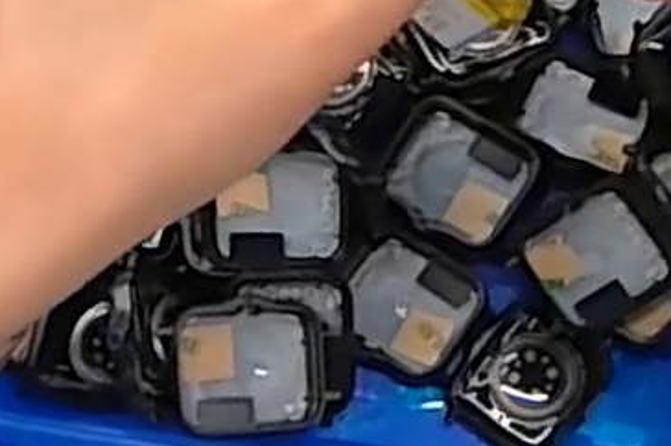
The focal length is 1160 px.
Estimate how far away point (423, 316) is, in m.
0.337
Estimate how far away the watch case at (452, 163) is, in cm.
34.4
